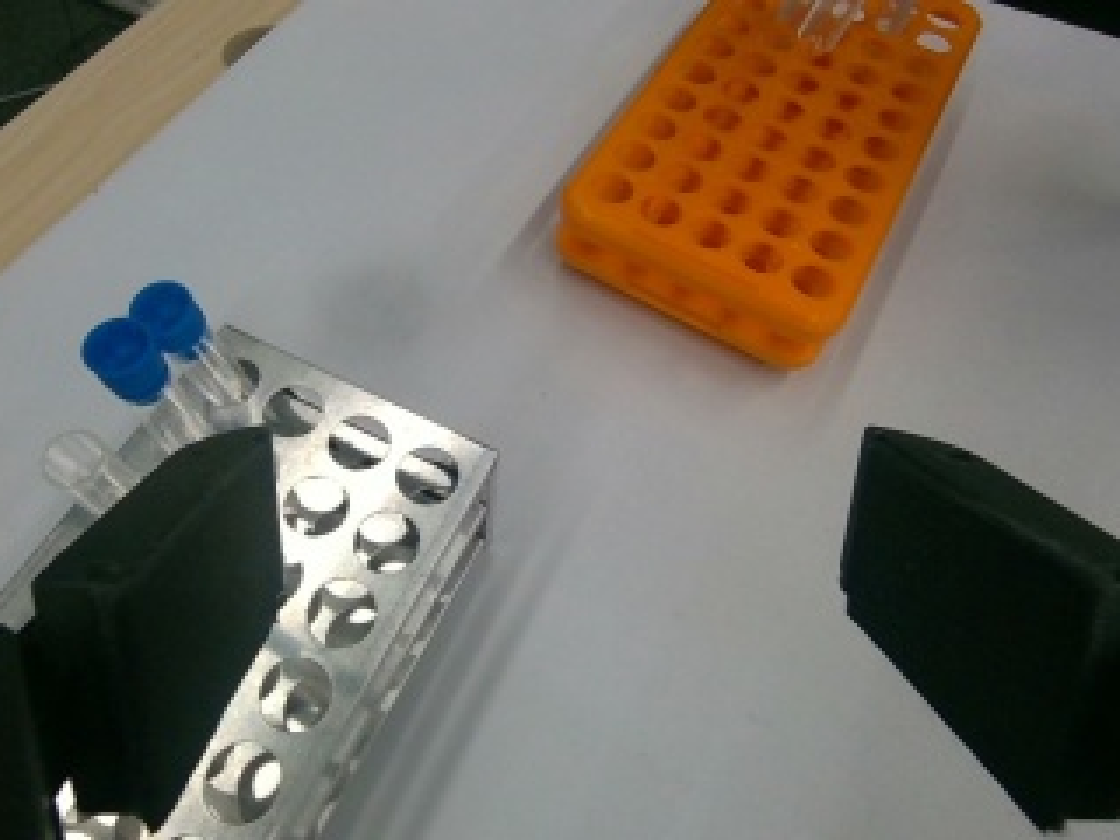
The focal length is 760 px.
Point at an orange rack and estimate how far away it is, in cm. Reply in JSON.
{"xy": [736, 187], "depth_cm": 32.3}
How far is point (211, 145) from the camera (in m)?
0.388
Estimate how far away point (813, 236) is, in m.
0.312
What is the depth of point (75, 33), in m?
1.437
